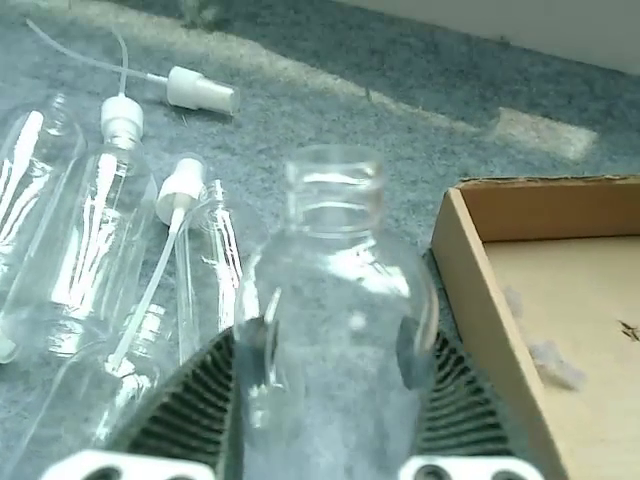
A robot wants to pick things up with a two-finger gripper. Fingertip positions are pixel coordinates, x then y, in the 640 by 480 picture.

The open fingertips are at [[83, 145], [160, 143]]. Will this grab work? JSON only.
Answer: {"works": true}

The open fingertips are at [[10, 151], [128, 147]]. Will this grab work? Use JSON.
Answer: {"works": false, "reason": "finger_hits_object"}

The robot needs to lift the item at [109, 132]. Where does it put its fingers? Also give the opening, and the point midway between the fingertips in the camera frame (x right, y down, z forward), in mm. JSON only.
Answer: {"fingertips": [[84, 139], [161, 139]], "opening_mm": 42, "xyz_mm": [-119, -58, 259]}

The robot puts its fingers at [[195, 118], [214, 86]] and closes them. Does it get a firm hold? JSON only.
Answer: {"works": true}

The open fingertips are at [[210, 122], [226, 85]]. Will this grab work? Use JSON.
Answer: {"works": true}

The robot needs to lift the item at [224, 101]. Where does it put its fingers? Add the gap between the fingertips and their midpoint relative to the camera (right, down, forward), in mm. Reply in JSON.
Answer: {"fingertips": [[195, 130], [234, 78]], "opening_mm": 60, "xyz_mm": [-73, -88, 288]}

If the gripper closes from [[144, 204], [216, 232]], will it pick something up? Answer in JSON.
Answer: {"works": true}

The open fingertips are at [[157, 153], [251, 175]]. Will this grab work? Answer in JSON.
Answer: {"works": false, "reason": "slips"}

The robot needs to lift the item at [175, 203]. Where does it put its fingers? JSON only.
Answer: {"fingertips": [[147, 199], [231, 209]]}

